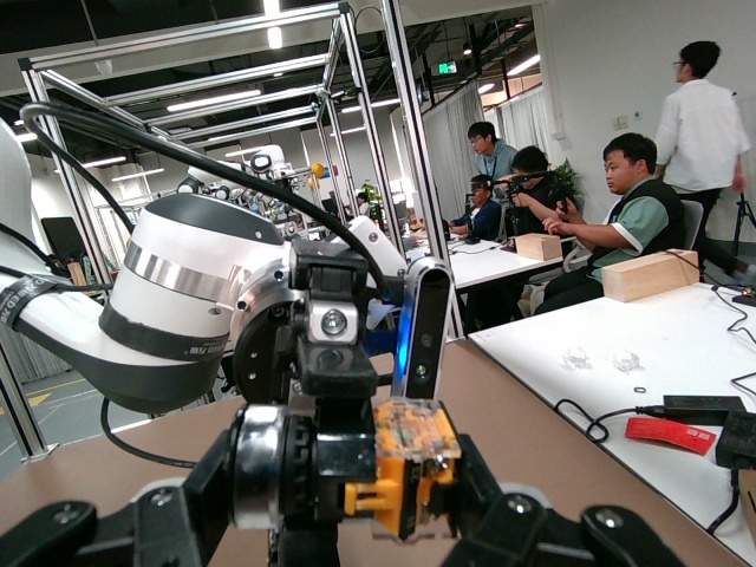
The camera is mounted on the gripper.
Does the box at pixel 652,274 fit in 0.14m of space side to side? Yes
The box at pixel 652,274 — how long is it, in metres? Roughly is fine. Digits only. 0.3
